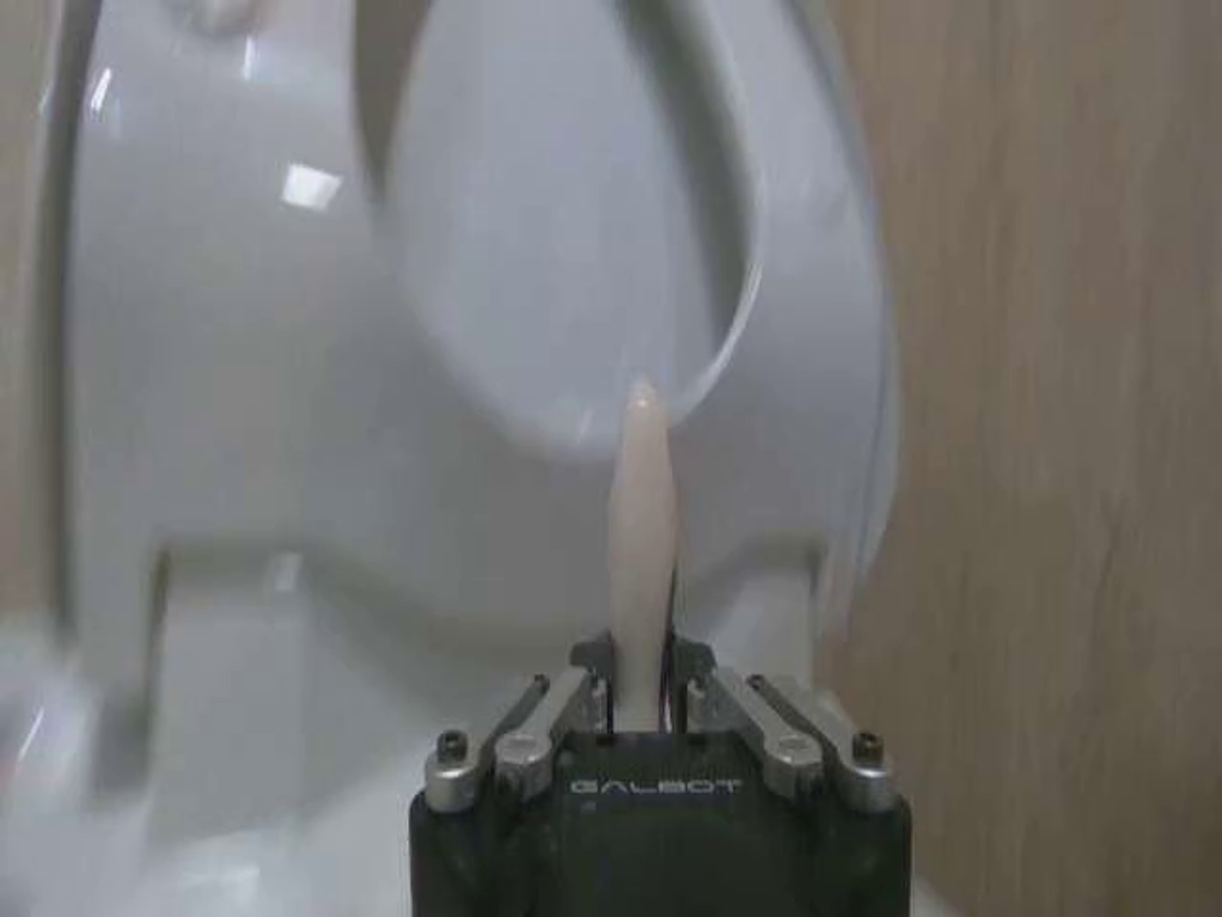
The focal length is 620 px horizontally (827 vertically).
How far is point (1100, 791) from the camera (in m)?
0.512
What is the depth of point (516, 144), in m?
0.376
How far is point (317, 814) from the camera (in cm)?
25.1
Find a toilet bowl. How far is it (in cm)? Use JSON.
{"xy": [384, 247], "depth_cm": 26.2}
